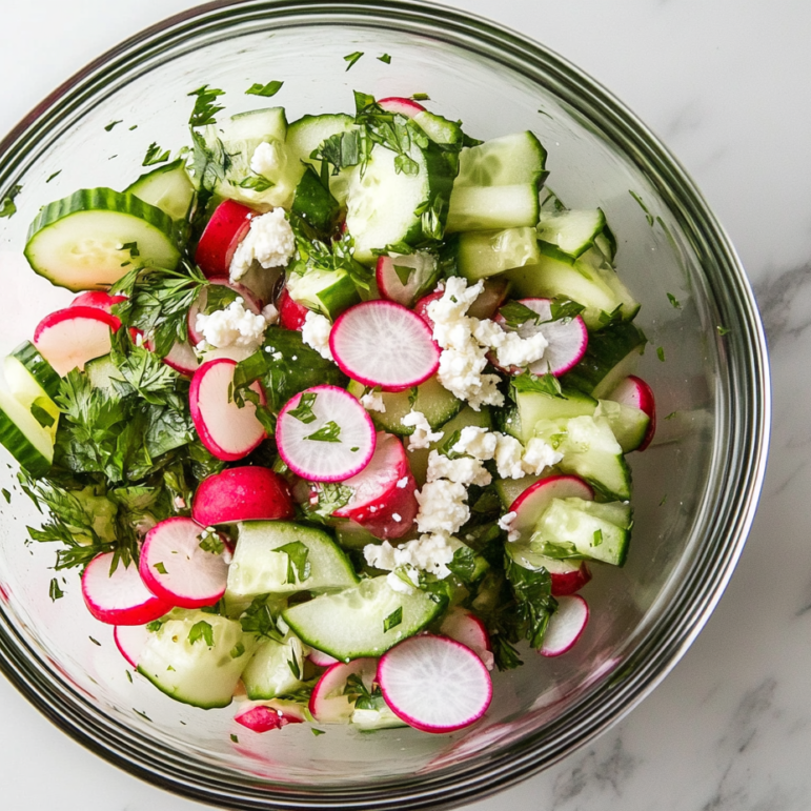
Tell me the distance from the viewpoint to the crumbled white cheese seen at 264,243.
roughly 327 millimetres
What distance is the salad from the camera at?
roughly 320 millimetres
Can you estimate how far the salad seen at 327,411 is from the crumbled white cheese seen at 264,243?
roughly 47 millimetres
camera to pixel 341,94 longer than camera to the cucumber slice seen at 362,620? Write 1 for yes and 0 for no.
1
Looking at this photo, what's the depth of the radish slice seen at 434,683?
roughly 322 millimetres
Quick one: depth of pixel 283,326?
roughly 340 millimetres
If I'm looking through this camera, how far away is pixel 737,607?
roughly 385 millimetres
How far back from the lens is pixel 177,284?
roughly 332 millimetres
